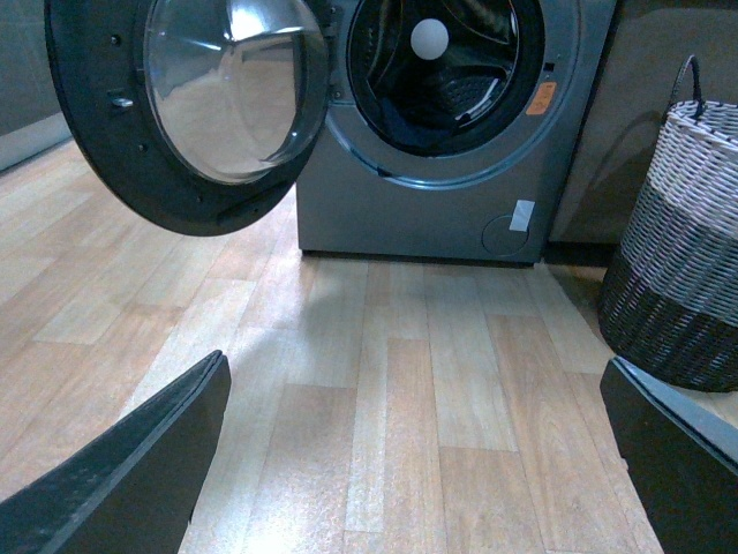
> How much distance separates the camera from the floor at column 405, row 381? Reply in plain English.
The depth is 32.9in.
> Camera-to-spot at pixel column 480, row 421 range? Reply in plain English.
It's roughly 30.3in from the lens.
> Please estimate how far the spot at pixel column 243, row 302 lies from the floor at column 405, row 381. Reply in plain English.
Straight line: 15.7in.
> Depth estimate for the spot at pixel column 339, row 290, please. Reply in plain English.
The camera is 41.8in from the spot at pixel column 339, row 290.
